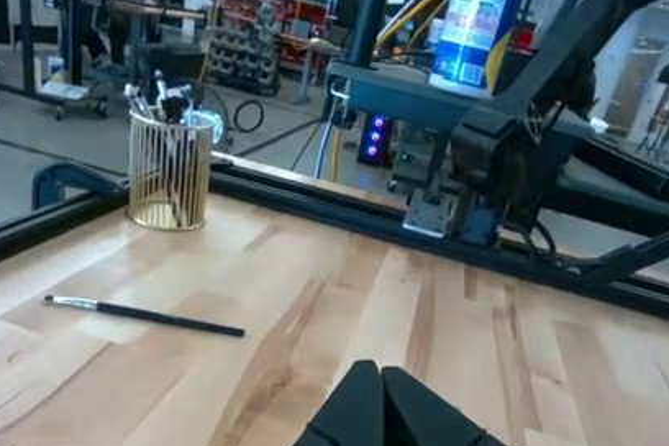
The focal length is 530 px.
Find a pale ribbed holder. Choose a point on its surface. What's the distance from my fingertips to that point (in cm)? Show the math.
Where the fingertips would meet: at (386, 388), depth: about 11.0 cm
Pale ribbed holder: at (171, 148), depth: about 49.4 cm
Ahead = object depth - fingertip depth = 49.4 - 11.0 = 38.4 cm
Right of the fingertips: about -16.5 cm
Down from the fingertips: about -15.6 cm
Distance = sqrt(ahead^2 + right^2 + down^2) = sqrt(38.4^2 + (-16.5)^2 + (-15.6)^2) = 44.6 cm
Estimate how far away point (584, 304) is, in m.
0.57
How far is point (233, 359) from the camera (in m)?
0.36
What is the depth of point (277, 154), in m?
3.47
